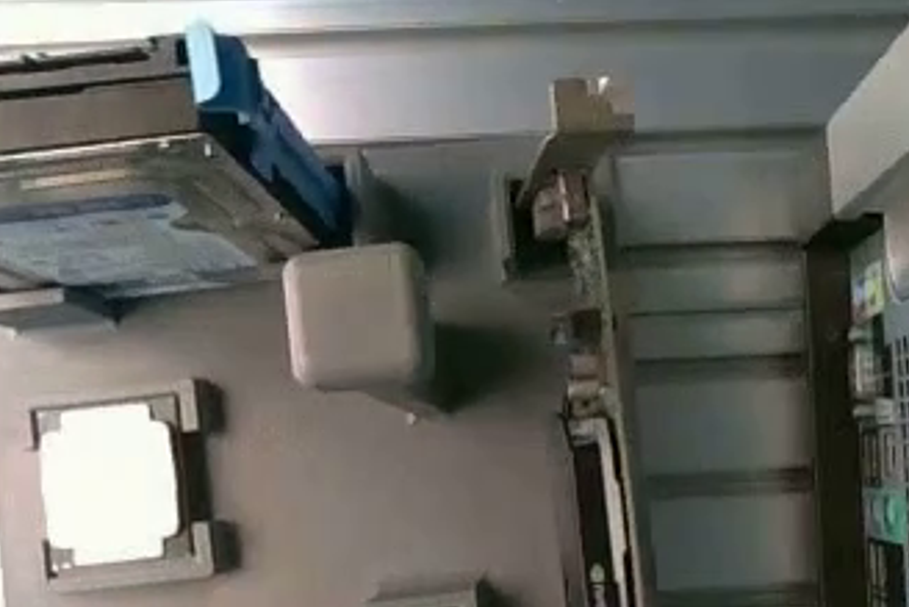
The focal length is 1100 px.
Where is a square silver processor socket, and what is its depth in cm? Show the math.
Pixel: (126, 525)
Edge pixels: (117, 397), (132, 585)
Span in the image = sqrt((132 - 117)^2 + (585 - 397)^2) = 189 px
Actual span: about 6.1 cm
Depth = focal length * actual span / span in the image = 1100 * 6.1 / 189 = 35.5 cm
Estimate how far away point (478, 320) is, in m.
0.366
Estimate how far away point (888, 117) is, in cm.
26.9
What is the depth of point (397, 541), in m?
0.362
